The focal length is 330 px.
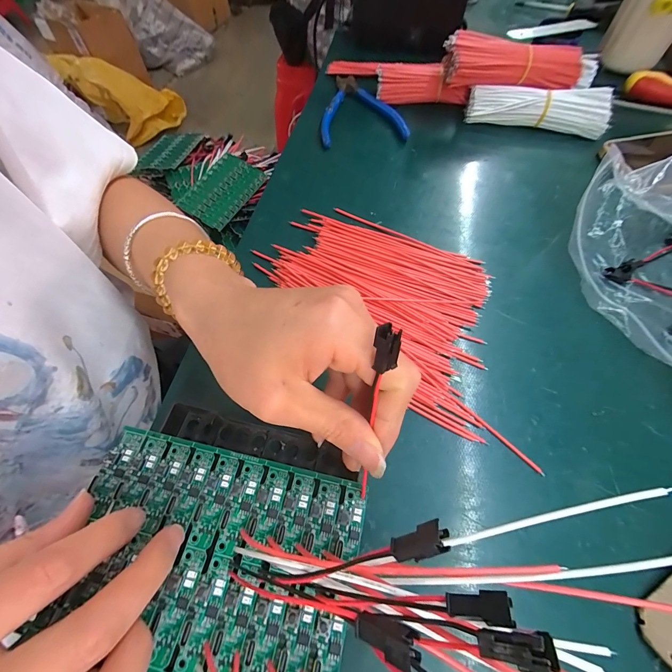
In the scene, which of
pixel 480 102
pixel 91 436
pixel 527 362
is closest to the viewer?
pixel 91 436

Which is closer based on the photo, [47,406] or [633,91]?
[47,406]

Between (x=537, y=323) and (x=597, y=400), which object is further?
(x=537, y=323)

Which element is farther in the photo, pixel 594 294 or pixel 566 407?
pixel 594 294

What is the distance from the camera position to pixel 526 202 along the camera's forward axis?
31.3 cm

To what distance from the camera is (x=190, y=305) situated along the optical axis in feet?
0.541

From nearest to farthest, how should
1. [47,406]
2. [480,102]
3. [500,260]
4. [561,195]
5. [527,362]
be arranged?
[47,406] → [527,362] → [500,260] → [561,195] → [480,102]

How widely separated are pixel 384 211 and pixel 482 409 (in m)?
0.197

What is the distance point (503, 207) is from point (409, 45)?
0.292m

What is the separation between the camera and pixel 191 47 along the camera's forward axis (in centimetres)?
189.6

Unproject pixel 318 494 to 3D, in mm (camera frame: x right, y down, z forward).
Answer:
(-9, 83, 171)

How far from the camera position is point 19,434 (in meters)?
0.181

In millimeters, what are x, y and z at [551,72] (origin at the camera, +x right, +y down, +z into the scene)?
(230, -282, 352)

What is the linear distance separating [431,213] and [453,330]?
0.429 feet

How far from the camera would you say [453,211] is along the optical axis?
312 mm

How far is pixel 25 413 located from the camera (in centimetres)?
17.9

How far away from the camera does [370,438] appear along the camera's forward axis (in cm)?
14.4

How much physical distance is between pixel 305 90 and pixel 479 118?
927 millimetres

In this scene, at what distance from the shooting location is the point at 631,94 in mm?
393

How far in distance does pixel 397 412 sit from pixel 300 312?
0.190 ft

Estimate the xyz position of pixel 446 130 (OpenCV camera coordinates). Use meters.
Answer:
(0.129, -0.241, 0.386)

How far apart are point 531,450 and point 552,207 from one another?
23.5 centimetres

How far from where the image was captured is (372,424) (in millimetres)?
145
